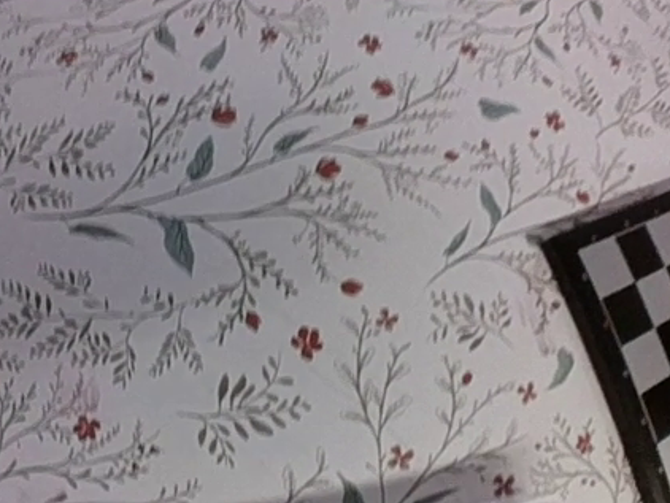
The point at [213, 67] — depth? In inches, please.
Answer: Its depth is about 13.4 in.
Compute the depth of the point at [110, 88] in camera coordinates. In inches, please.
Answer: Roughly 12.8 in from the viewpoint.
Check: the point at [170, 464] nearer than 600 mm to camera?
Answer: yes
